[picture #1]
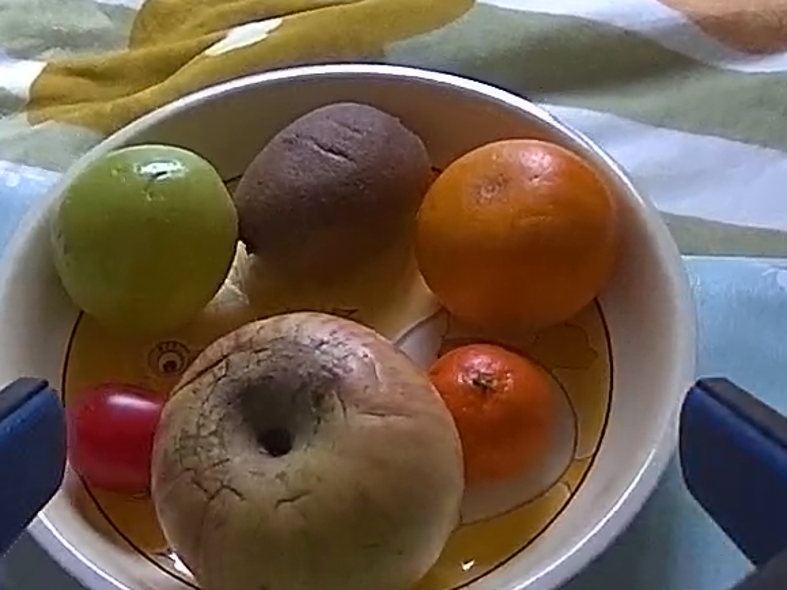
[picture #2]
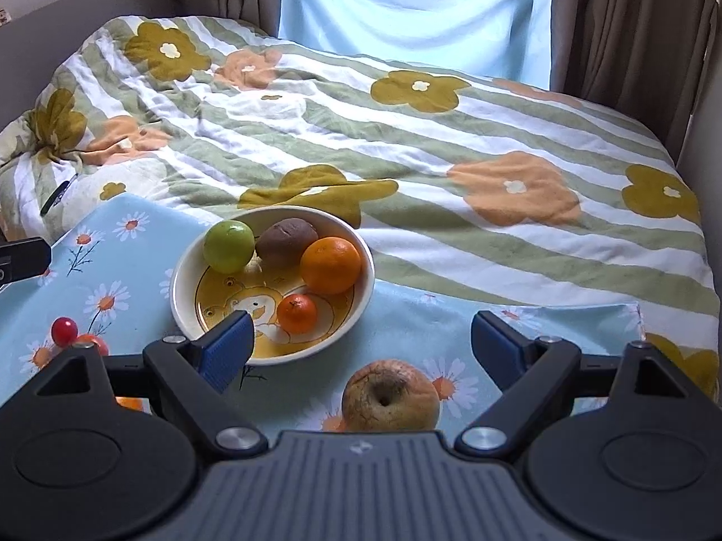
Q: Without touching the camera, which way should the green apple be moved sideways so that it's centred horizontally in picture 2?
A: right
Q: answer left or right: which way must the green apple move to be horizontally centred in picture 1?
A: right
